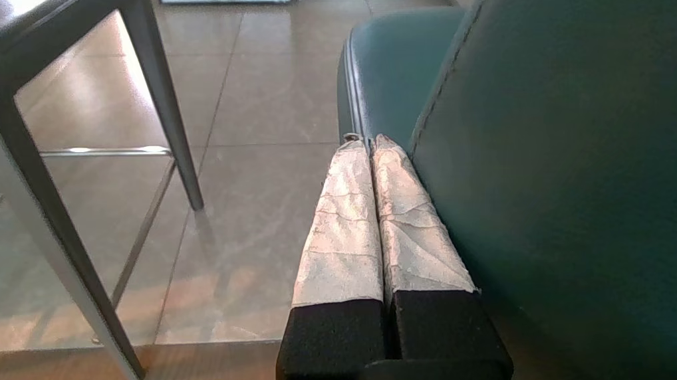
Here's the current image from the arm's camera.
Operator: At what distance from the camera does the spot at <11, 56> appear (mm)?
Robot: About 423 mm.
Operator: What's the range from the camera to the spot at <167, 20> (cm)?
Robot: Its depth is about 194.8 cm.
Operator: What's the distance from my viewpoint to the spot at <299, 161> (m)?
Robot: That's 1.213 m.
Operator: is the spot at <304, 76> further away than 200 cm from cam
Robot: No
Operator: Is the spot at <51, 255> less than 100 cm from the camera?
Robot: Yes
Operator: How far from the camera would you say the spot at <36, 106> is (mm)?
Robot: 1394 mm or so.
